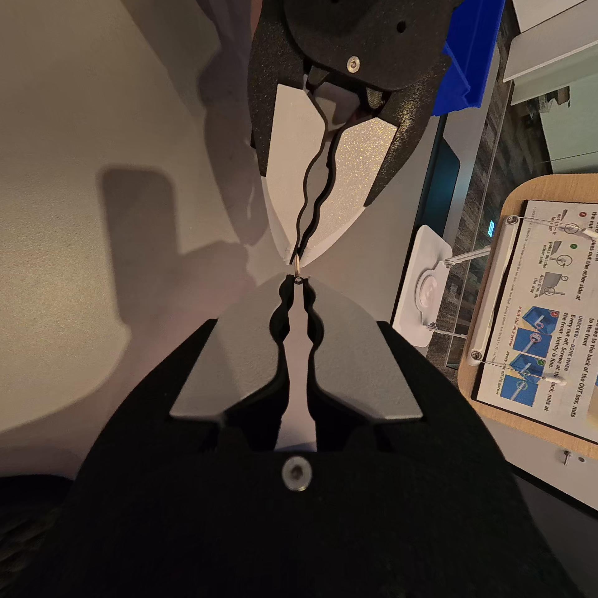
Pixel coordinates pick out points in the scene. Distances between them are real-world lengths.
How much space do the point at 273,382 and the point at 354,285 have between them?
1.063 feet

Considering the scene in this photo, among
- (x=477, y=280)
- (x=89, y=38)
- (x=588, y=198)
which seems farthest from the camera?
(x=477, y=280)

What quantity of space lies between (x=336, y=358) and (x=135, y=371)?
212mm

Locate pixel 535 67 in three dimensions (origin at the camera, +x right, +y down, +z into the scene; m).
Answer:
(2.091, -2.049, 2.217)

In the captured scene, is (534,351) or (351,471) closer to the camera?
(351,471)

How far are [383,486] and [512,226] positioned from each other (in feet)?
1.372

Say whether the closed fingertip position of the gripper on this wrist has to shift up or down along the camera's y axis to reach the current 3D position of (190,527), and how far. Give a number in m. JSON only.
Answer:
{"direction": "down", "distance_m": 0.048}

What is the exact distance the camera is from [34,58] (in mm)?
157

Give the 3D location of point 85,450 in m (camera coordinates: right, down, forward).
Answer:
(-0.174, 0.124, 0.205)

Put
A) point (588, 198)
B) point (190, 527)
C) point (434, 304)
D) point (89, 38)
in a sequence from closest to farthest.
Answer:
point (190, 527), point (89, 38), point (588, 198), point (434, 304)

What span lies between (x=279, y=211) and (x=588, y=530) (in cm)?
111.1

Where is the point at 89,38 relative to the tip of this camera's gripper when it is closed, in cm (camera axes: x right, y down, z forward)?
(-14.2, -16.6, 2.8)

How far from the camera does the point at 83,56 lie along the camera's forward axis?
0.170 m

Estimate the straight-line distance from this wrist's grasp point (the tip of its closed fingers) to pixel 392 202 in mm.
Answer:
333

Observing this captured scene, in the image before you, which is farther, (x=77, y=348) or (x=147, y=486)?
(x=77, y=348)

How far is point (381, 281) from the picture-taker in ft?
1.370

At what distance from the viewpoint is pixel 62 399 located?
19.1 centimetres

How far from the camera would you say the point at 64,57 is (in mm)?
165

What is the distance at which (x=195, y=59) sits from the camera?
0.209 metres

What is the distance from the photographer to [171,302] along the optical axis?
0.227 m

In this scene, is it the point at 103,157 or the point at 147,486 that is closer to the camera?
the point at 147,486

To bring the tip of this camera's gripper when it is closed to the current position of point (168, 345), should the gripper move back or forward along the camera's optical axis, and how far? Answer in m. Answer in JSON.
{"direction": "forward", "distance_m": 0.089}

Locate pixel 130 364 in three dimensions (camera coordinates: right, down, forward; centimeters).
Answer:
(-14.5, 5.6, 21.5)

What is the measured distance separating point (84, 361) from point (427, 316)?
21.44 inches

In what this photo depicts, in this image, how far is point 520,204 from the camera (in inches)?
13.89

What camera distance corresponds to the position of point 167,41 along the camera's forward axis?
19.6 centimetres

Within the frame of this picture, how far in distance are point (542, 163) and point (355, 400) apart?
18.327 feet
